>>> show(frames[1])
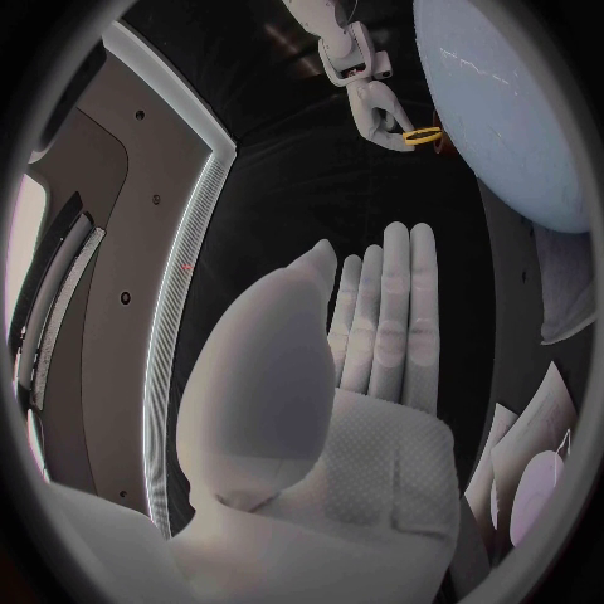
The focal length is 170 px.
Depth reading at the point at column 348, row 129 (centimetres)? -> 78.2
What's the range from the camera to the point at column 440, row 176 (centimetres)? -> 51.8
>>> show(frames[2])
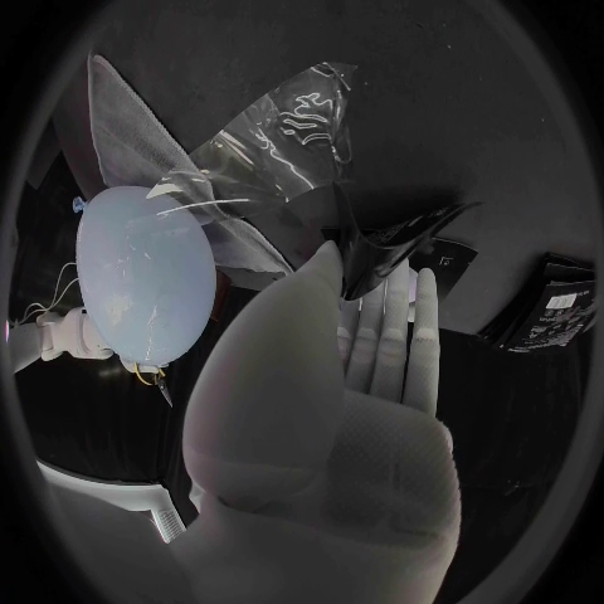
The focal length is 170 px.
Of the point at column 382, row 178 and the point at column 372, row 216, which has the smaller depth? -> point at column 382, row 178
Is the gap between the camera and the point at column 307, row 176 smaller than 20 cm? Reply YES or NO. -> YES
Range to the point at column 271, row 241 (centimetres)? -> 20.4
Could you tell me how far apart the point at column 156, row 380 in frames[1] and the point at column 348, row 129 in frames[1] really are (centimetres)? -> 189.9
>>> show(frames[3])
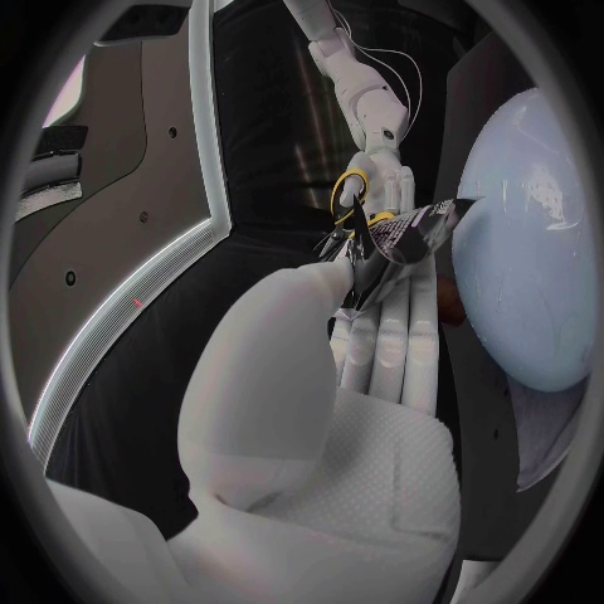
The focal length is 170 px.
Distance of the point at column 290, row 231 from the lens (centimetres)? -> 135.0
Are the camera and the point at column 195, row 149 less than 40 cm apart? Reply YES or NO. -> NO
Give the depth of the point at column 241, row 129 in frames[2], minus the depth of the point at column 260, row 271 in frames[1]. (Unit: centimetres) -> -78.0
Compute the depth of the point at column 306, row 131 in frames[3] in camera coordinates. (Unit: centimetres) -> 96.4
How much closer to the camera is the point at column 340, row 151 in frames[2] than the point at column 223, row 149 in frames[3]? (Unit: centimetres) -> 106.9
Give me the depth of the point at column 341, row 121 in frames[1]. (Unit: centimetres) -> 82.1
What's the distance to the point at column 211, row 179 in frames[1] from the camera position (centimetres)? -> 117.5
